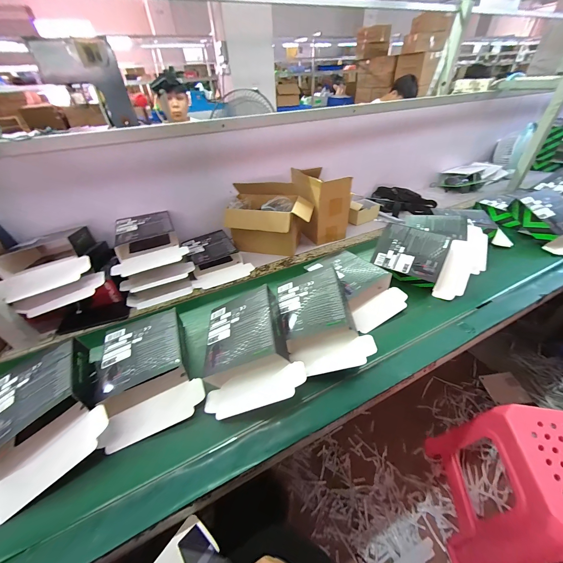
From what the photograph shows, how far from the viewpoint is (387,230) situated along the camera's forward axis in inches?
30.53

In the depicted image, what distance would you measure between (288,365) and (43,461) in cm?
42.9

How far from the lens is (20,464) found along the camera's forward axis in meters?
0.401

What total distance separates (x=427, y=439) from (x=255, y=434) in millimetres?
1072

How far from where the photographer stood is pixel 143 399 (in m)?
0.478

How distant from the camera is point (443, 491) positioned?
0.959 m

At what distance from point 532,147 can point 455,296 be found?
1.146 m

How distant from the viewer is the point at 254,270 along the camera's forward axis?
81.7 cm

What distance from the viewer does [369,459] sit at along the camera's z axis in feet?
3.361

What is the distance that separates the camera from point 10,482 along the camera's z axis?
15.19 inches

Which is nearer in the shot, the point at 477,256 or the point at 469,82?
the point at 477,256

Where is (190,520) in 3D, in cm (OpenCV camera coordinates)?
(-14.4, 37.8, 38.8)

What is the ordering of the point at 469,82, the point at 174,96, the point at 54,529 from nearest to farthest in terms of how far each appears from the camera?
the point at 54,529
the point at 469,82
the point at 174,96

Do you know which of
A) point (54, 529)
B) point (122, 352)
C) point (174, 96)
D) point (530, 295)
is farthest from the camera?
point (174, 96)

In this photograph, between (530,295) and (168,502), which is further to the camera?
(530,295)

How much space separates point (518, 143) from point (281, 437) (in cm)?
192.0

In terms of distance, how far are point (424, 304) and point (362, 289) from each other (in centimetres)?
18.9

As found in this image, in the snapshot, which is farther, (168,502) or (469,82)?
(469,82)

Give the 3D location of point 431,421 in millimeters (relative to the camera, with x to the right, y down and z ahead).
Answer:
(688, 642, 1124)

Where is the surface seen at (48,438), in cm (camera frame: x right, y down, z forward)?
(-40.1, 27.0, 42.2)

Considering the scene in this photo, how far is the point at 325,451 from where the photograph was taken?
3.480 ft

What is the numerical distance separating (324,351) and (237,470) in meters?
0.258

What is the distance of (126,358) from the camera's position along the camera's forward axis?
19.76 inches
